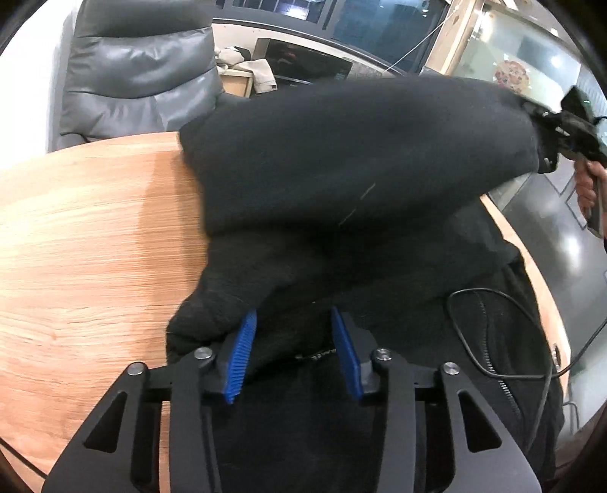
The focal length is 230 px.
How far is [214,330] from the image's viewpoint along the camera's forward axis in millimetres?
92

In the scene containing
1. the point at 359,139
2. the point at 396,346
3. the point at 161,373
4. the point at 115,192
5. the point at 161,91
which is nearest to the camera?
the point at 161,373

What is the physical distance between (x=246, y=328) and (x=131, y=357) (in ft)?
0.29

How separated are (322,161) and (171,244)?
0.438 ft

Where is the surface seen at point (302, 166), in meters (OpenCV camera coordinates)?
(0.003, -0.040, 0.105)

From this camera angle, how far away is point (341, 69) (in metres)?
1.03

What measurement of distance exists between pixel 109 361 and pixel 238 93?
1.12m

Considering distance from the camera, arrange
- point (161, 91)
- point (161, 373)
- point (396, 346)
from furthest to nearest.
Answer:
point (161, 91) > point (396, 346) > point (161, 373)

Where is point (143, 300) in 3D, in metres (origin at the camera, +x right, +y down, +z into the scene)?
(-0.104, 0.034, 0.134)

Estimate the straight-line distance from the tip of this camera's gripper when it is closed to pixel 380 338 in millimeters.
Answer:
58

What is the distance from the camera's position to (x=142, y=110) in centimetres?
51.5

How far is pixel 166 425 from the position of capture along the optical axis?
3.56 inches

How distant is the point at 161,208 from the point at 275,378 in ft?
0.56

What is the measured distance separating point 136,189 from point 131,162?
5.8 centimetres

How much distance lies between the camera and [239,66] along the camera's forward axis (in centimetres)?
80.6

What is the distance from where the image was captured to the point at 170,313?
0.14 m

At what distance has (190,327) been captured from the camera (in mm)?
91

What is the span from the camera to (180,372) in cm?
6.2

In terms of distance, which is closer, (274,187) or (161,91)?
(274,187)

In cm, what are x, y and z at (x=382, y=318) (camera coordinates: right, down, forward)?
(5.6, 4.3, 14.0)

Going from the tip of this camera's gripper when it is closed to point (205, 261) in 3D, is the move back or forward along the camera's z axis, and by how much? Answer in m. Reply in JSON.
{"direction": "forward", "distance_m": 0.038}

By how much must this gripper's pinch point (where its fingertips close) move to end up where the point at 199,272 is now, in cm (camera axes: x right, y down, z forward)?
(-7.0, -2.0, 3.1)

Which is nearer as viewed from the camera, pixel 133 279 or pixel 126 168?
pixel 133 279

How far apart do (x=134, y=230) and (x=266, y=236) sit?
0.435 feet

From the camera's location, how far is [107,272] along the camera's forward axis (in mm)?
134

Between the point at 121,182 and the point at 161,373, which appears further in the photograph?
the point at 121,182

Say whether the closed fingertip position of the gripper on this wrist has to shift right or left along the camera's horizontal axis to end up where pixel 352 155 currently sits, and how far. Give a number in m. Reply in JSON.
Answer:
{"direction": "right", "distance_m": 0.026}
